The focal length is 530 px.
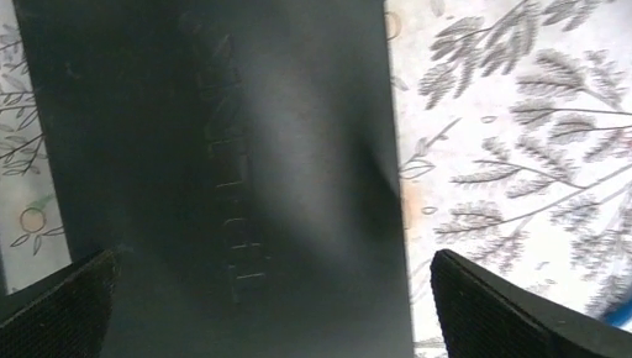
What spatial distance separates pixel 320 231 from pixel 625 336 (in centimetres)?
8.6

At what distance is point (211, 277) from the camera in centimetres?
15.5

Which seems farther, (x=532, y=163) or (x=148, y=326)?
(x=532, y=163)

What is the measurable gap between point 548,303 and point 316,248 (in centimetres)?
7.0

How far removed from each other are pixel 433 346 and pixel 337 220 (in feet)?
0.251

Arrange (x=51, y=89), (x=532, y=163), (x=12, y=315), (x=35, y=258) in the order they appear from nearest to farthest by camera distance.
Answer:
1. (x=12, y=315)
2. (x=51, y=89)
3. (x=35, y=258)
4. (x=532, y=163)

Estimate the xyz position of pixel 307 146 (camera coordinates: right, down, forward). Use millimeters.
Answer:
(-3, -9, 153)

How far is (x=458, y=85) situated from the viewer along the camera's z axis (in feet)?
0.604

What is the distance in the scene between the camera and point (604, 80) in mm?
193

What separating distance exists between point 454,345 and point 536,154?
0.089 metres

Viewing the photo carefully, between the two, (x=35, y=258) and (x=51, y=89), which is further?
(x=35, y=258)

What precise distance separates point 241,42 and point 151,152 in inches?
1.55

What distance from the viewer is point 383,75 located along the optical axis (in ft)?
0.503

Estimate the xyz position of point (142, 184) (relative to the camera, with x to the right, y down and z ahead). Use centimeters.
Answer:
(-4.9, 0.2, 14.7)

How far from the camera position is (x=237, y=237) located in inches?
6.07

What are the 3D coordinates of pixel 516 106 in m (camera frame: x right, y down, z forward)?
(0.069, -0.025, 0.189)

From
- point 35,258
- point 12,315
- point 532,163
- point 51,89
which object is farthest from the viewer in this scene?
point 532,163

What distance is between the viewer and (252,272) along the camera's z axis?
15.7cm

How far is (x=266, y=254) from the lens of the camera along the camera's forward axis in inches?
6.17

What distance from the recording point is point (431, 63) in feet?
0.594

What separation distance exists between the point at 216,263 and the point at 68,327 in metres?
0.050

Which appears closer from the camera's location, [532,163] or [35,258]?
[35,258]

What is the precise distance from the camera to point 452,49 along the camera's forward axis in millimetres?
181
